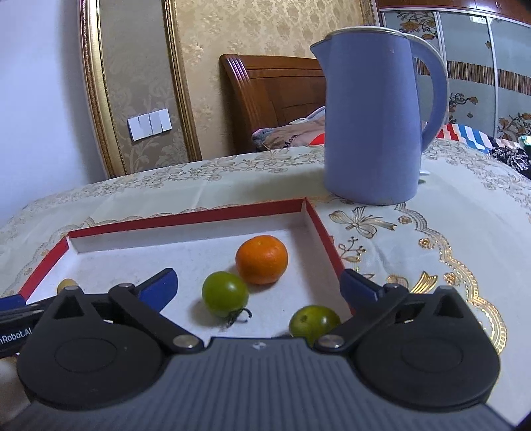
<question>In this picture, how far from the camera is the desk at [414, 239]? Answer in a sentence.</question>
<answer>Seen from the camera, the desk at [414, 239] lies at a depth of 0.221 metres.</answer>
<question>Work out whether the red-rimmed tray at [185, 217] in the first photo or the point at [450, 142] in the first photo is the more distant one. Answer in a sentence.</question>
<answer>When the red-rimmed tray at [185, 217] in the first photo and the point at [450, 142] in the first photo are compared by camera distance, the farther is the point at [450, 142] in the first photo.</answer>
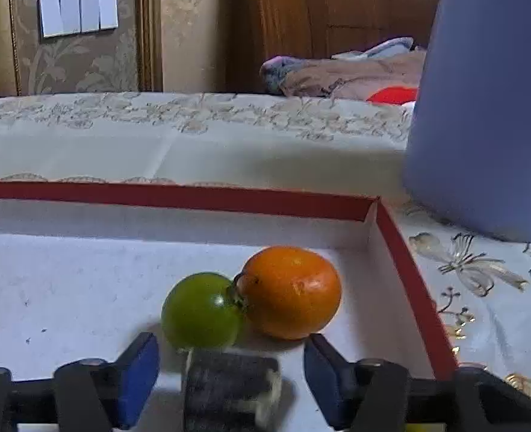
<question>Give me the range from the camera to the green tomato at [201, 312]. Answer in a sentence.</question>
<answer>In this image, the depth of the green tomato at [201, 312] is roughly 0.165 metres.</answer>
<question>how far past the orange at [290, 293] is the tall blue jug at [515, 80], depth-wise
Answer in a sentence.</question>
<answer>The range offset of the tall blue jug at [515, 80] beyond the orange at [290, 293] is 0.078 metres.</answer>
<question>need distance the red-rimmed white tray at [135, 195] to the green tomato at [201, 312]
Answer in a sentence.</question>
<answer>Measured point to point, the red-rimmed white tray at [135, 195] and the green tomato at [201, 312] are 0.102 metres apart.</answer>
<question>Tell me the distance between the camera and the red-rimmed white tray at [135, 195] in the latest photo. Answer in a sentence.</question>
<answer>The red-rimmed white tray at [135, 195] in the latest photo sits 0.242 metres from the camera.</answer>
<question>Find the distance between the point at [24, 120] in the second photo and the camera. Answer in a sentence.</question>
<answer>The camera depth at the point at [24, 120] in the second photo is 0.443 metres.</answer>
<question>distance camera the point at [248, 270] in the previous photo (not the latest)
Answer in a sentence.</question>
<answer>As far as I can tell, the point at [248, 270] in the previous photo (not the latest) is 0.191 metres from the camera.</answer>
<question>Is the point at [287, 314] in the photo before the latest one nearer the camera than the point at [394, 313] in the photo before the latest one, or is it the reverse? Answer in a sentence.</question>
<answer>Between the point at [287, 314] in the photo before the latest one and the point at [394, 313] in the photo before the latest one, the one more in the foreground is the point at [394, 313] in the photo before the latest one.</answer>
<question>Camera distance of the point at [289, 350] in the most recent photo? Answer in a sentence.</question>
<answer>The point at [289, 350] in the most recent photo is at a depth of 0.186 metres.</answer>
